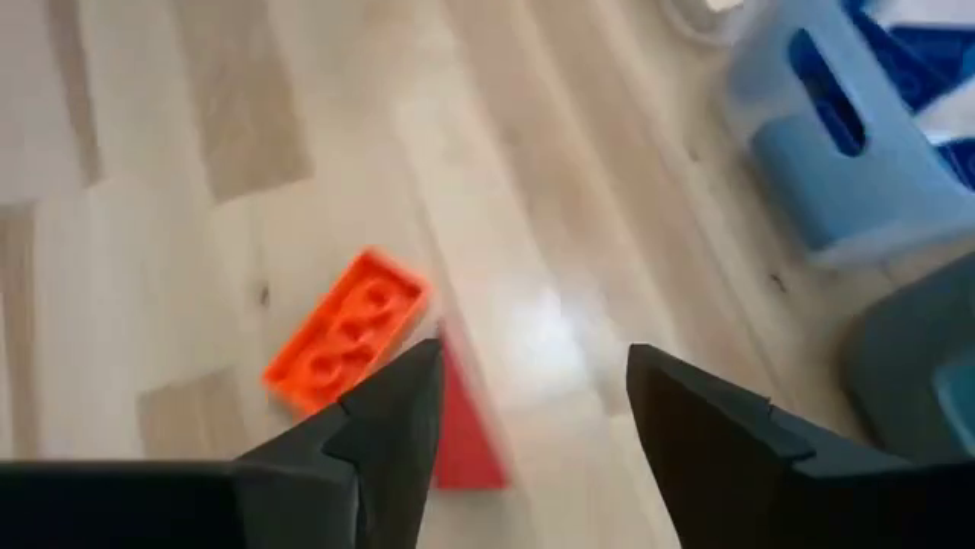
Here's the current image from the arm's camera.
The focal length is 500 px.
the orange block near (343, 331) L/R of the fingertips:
left
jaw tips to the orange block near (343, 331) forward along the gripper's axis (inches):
3
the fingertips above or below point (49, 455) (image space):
above
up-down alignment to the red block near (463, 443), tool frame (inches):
down by 2
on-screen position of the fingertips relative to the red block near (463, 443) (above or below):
above
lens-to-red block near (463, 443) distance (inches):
7
